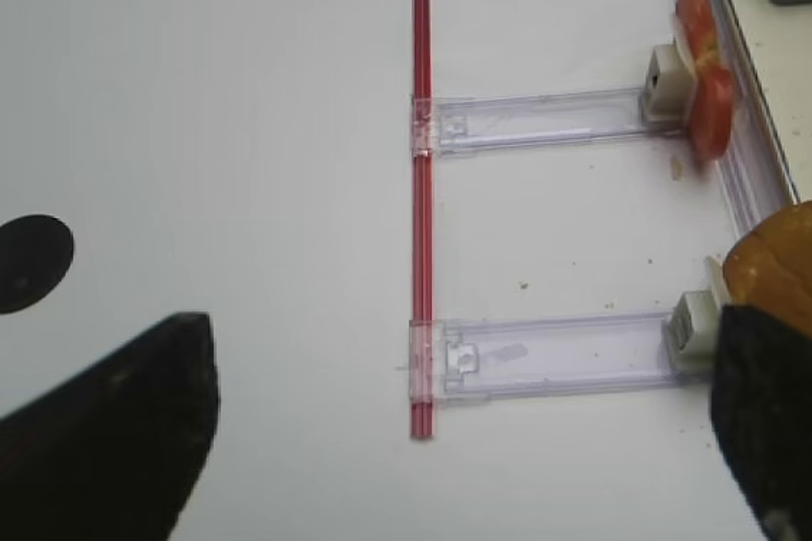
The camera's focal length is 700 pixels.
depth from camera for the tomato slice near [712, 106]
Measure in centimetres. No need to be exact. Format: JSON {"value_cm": 34}
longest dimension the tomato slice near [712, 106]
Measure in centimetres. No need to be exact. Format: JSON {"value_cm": 5}
